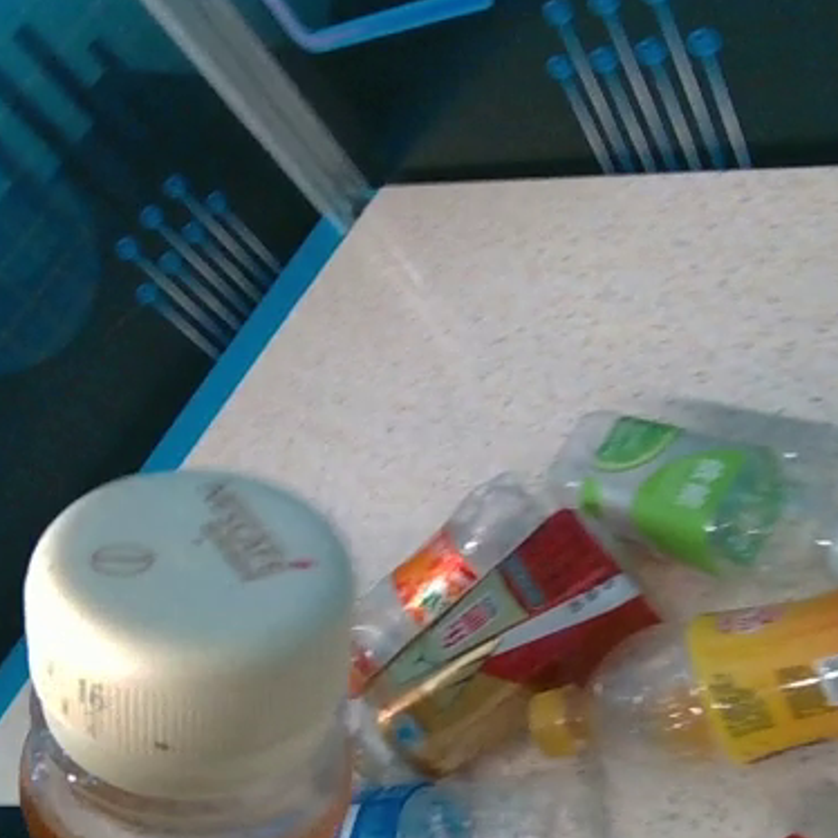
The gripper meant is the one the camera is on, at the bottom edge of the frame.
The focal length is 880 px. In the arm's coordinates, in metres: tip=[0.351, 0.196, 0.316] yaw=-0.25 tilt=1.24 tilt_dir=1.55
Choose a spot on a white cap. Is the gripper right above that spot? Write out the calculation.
White cap: at (191, 612)
Where the gripper would land: below the image
Gap right in the image ≈ -0.003 m
Gap up in the image ≈ 0.013 m
Image right, in the arm's axes = (cos(yaw), sin(yaw)) = (cos(-0.25), sin(-0.25)) = (0.969, -0.247)
Image up, in the arm's axes = (-sin(yaw), cos(yaw)) = (0.247, 0.969)
Move = gap right * image right + gap up * image up = -0.003 * (0.969, -0.247) + 0.013 * (0.247, 0.969) = (0.000, 0.013) m
New position = tip + move = (0.351, 0.196) + (0.000, 0.013) = (0.351, 0.209) m
Length of the move = sqrt(0.000^2 + 0.013^2) = 0.013 m
Lined up (within 0.02 m)? 0.013 < 0.02, so yes
